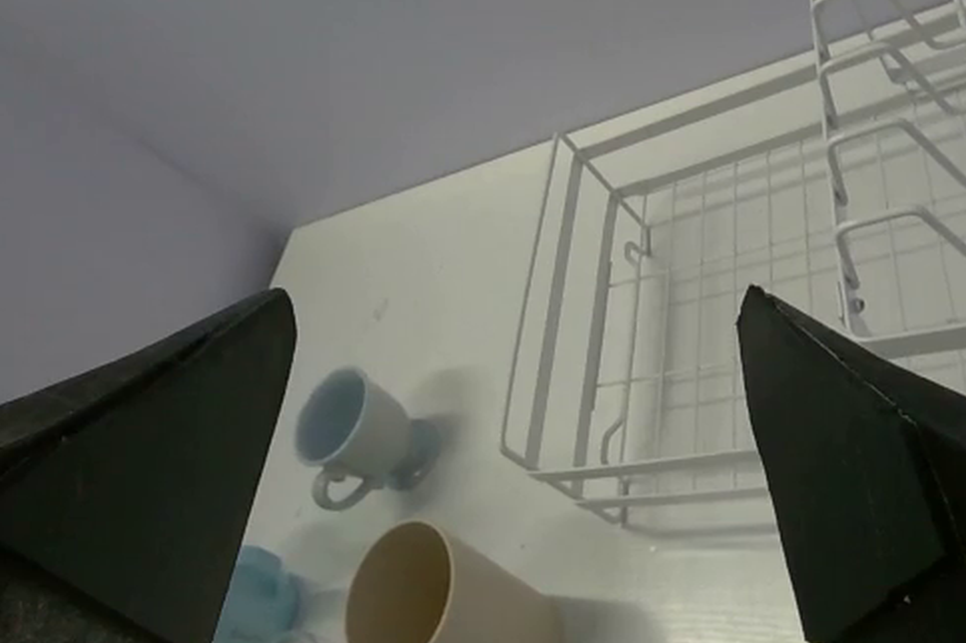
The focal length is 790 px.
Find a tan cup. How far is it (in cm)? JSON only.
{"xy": [460, 618], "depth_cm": 42.9}
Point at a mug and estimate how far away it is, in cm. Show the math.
Pixel: (394, 448)
Edges: (304, 411), (408, 488)
Size in pixels = √((408 − 304)² + (488 − 411)²) = 129 px
Real size ≈ 11.1 cm
Distance = focal length × real size ÷ size in pixels = 790 × 11.1 ÷ 129 = 68.0 cm
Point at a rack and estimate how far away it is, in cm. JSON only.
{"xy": [939, 182], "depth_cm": 53.5}
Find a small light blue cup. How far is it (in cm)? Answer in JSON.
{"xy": [260, 606], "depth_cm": 63.9}
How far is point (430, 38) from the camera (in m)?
0.753
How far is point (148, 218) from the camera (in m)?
0.977
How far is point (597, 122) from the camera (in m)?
0.807
